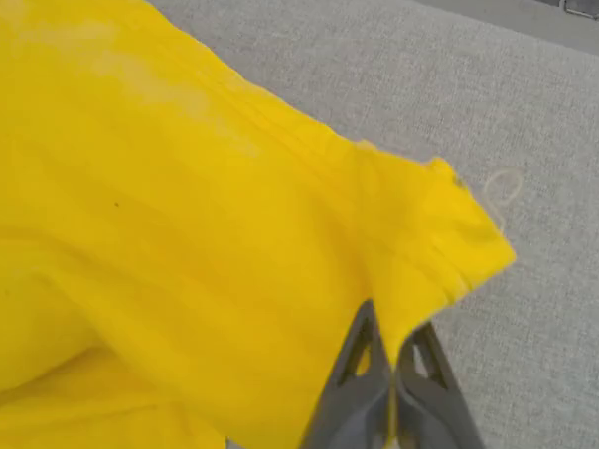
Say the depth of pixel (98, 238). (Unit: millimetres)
about 214 millimetres

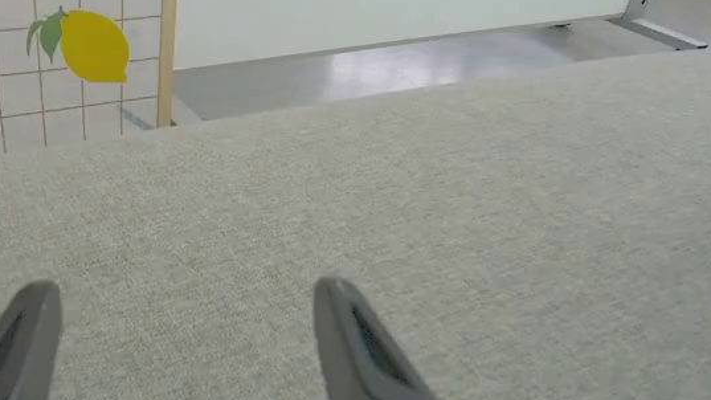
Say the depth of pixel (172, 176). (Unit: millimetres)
about 221 millimetres

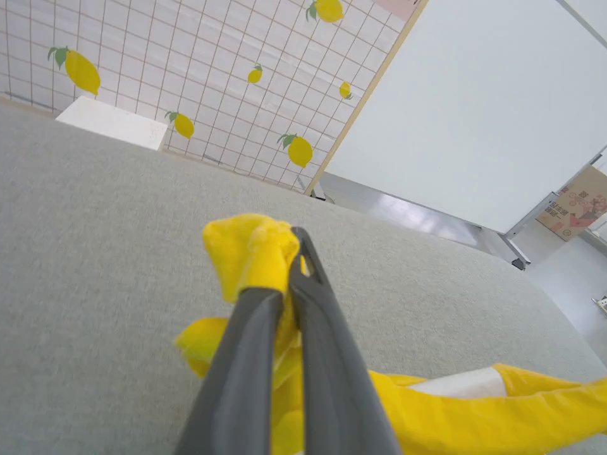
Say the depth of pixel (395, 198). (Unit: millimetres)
about 1421 millimetres

